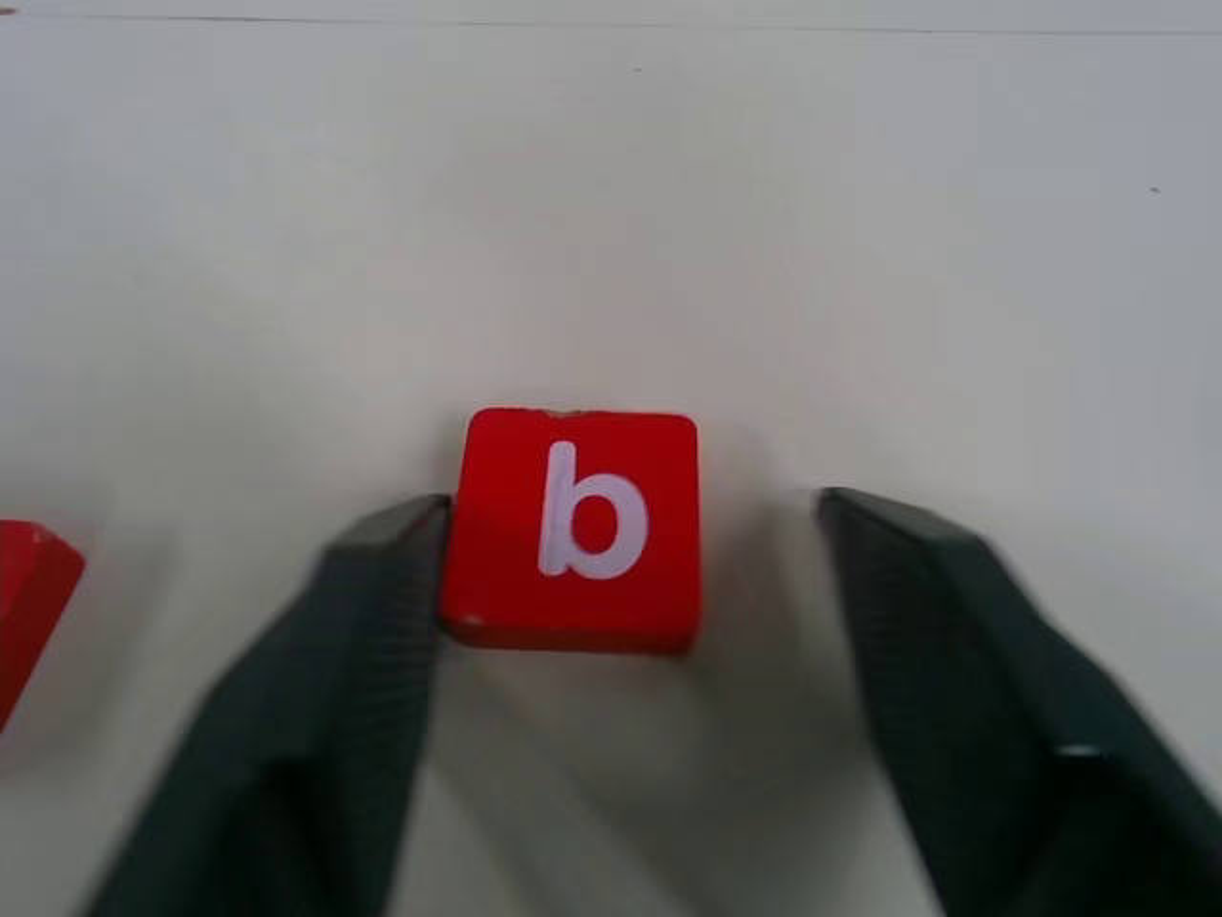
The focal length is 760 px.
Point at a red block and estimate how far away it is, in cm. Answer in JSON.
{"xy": [575, 533], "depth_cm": 9.8}
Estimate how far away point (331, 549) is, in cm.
7.8
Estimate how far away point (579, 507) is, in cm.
10.0
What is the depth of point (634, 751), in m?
0.097
